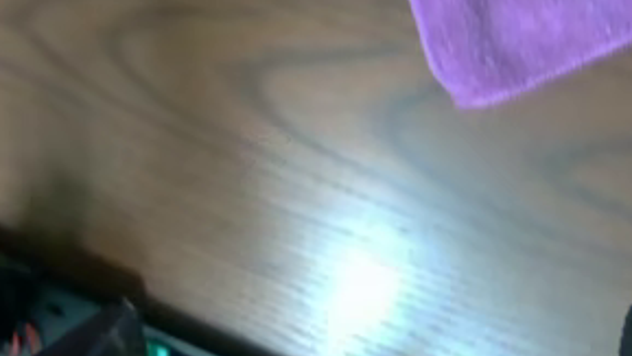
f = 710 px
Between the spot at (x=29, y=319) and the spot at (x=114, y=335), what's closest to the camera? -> the spot at (x=114, y=335)
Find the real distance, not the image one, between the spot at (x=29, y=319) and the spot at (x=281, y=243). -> 0.189 meters
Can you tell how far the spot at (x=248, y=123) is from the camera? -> 0.449 meters
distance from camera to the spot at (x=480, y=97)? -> 0.379 meters
